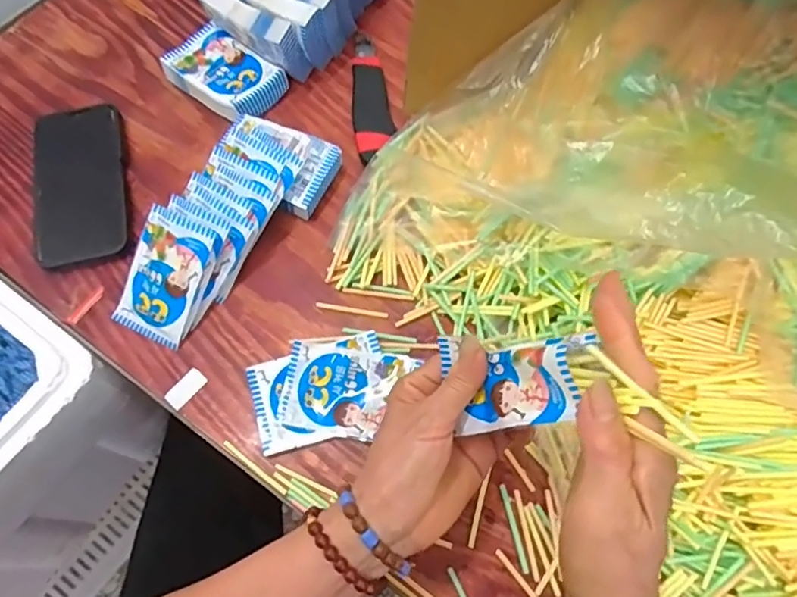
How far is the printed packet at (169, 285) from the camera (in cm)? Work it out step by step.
Edges: (188, 217), (146, 336)
Real size parallel to the image plane ≈ 10.4 cm
Apparent size = √((188 − 146)² + (336 − 217)²) = 126 px
Focal length ≈ 570 px
Depth = focal length × real size ÷ apparent size = 570 × 10.4 ÷ 126 = 47.0 cm
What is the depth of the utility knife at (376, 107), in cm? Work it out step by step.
Edges: (356, 32), (378, 149)
Real size parallel to the image plane ≈ 11.7 cm
Apparent size = √((378 − 356)² + (149 − 32)²) = 119 px
Depth = focal length × real size ÷ apparent size = 570 × 11.7 ÷ 119 = 56.0 cm
